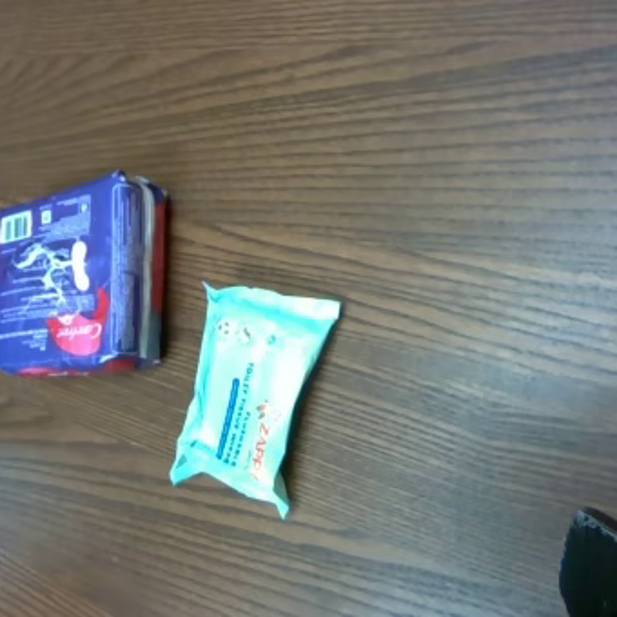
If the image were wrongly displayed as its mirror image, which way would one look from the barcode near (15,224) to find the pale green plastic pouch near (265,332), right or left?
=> left
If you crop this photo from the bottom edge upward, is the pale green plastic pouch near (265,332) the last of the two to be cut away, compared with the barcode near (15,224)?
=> no
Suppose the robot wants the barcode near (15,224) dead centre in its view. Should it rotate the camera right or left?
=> left
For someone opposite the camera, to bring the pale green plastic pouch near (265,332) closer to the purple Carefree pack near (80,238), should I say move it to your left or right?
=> right
